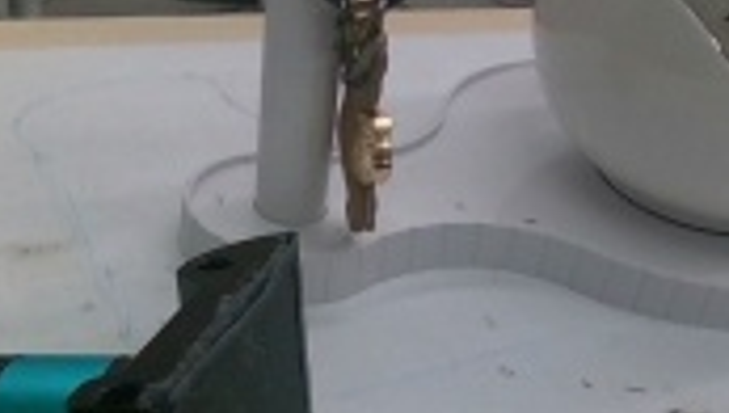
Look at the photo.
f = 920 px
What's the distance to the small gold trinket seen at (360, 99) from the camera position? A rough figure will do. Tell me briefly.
The small gold trinket seen at (360, 99) has a depth from the camera of 24 cm.
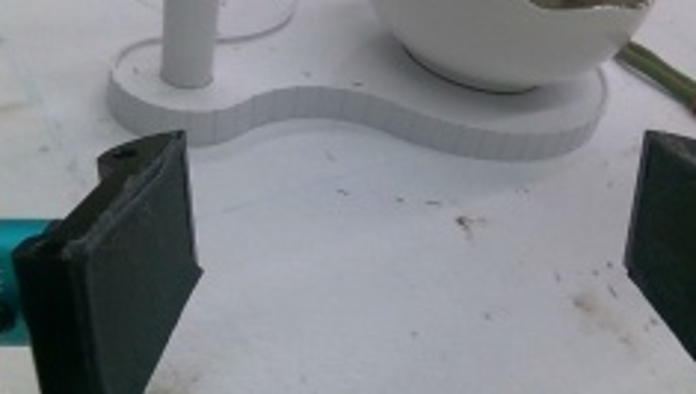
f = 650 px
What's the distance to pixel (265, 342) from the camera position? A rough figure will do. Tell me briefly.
Pixel (265, 342) has a depth from the camera of 19 cm.
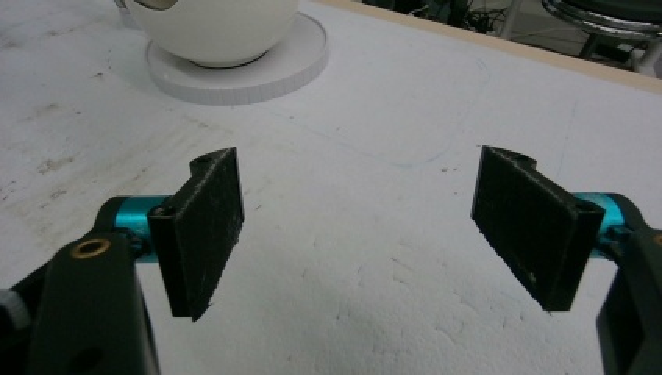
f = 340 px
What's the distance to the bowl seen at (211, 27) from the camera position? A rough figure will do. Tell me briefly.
The bowl seen at (211, 27) has a depth from the camera of 23 cm.
